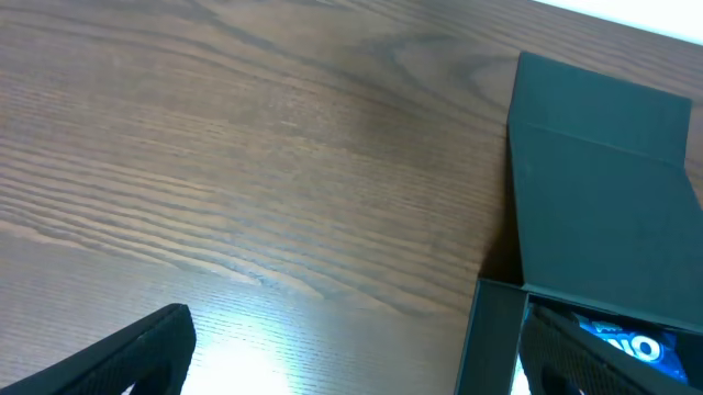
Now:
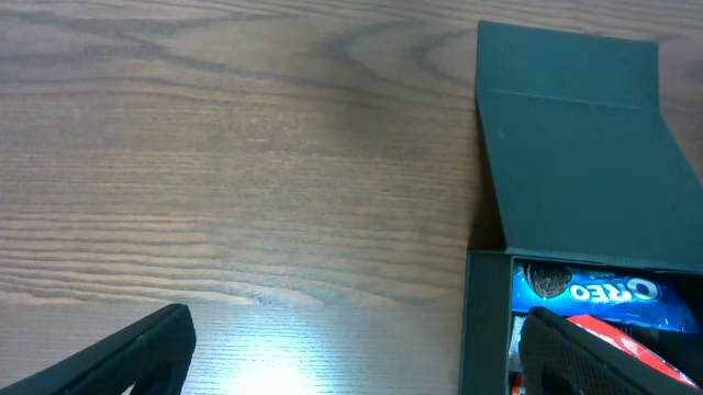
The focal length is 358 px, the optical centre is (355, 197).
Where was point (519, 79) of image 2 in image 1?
[555, 116]
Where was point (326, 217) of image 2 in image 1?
[343, 213]
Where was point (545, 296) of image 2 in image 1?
hidden
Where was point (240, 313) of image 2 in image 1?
[239, 290]
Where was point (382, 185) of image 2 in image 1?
[403, 193]
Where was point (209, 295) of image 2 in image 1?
[212, 267]
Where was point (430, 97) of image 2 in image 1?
[466, 115]
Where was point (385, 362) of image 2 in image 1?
[372, 367]
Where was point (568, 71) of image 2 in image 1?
[605, 118]
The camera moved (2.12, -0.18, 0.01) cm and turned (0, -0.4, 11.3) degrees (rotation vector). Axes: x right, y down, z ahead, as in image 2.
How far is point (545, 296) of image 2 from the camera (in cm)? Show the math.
Same point in image 1: hidden, so can't triangulate
Depth ≈ 29.9 cm
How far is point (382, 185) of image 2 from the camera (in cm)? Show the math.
Same point in image 1: (403, 193)
Lens distortion: small
Without the rotation = (403, 193) rotated by (0, 0.4, -11.3) degrees = (404, 183)
Shift in x = 404 − 382 = 22 px
Pixels from centre = 404 − 355 = 49 px
Depth = (focal length × move right − pixels from centre × move ahead) ÷ shift = (358 × 2.12 − 49 × 0.01) ÷ 22 = (758.96 − 0.49) ÷ 22 = 758.47 ÷ 22 = 34.5 cm
